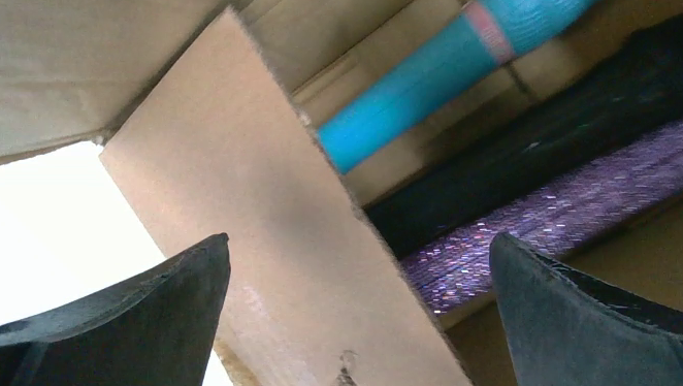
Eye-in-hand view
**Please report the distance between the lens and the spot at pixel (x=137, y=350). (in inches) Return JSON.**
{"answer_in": 3.6}

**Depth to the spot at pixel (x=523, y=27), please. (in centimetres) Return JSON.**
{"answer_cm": 20.6}

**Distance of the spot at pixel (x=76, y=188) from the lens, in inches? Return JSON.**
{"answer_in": 13.7}

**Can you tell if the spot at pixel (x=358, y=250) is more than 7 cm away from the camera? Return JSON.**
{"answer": true}

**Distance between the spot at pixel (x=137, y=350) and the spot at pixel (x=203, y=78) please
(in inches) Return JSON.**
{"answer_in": 3.9}

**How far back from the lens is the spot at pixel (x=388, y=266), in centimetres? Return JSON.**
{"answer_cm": 14.4}

